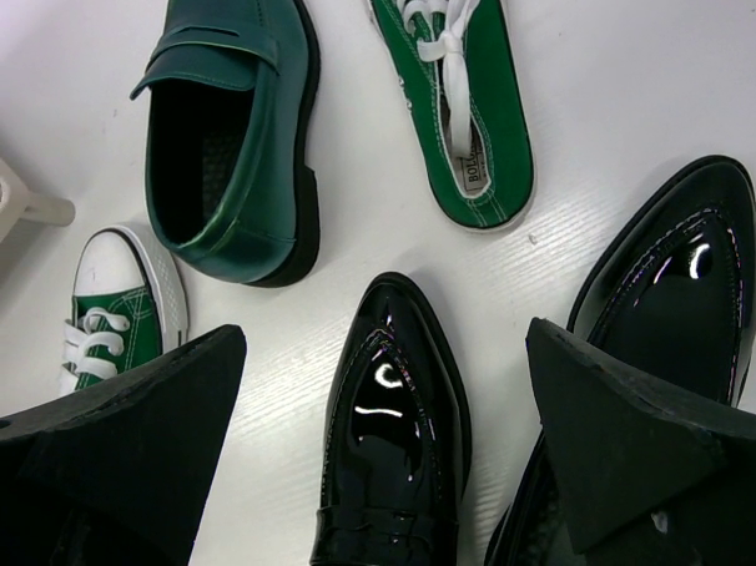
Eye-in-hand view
**Question:** If this photo were flipped upside down, would the green sneaker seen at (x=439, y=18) appear below the black dress shoe seen at (x=397, y=453)?
(A) no
(B) yes
**Answer:** B

**Question:** If the teal dress shoe seen at (x=231, y=79) and the green sneaker swapped places, on which side of the green sneaker would the teal dress shoe seen at (x=231, y=79) then be in the image, right or left?
(A) left
(B) right
**Answer:** B

**Question:** Suppose the image is rotated so its left edge becomes the top edge. Would the black dress shoe seen at (x=397, y=453) be below or above the teal dress shoe seen at (x=231, y=79)?
(A) below
(B) above
**Answer:** A

**Question:** Sorting the black dress shoe seen at (x=397, y=453) and the teal dress shoe seen at (x=231, y=79) by pixel row counted from the top, smallest first, which ends up first in the list: the teal dress shoe seen at (x=231, y=79) or the black dress shoe seen at (x=397, y=453)?
(A) the black dress shoe
(B) the teal dress shoe
**Answer:** B

